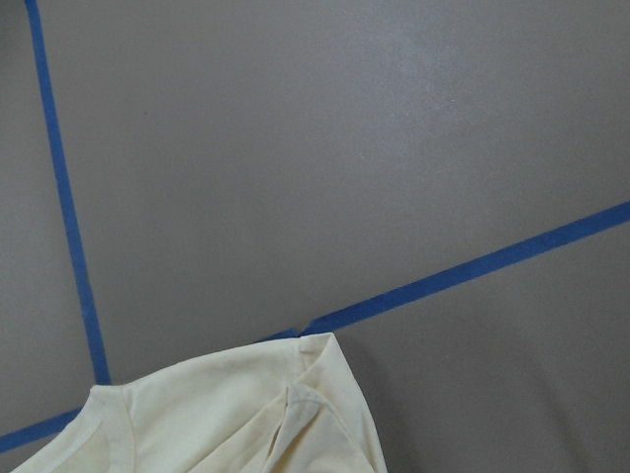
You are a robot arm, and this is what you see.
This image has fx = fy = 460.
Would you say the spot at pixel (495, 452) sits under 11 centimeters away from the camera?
no
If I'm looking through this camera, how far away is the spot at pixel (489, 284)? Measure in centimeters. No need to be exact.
25 centimeters
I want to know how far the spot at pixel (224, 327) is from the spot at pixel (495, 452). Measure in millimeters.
165 millimeters
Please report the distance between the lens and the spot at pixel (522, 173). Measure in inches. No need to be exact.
10 inches
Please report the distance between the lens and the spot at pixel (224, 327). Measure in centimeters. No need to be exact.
28 centimeters
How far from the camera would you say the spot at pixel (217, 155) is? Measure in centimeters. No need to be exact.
31 centimeters
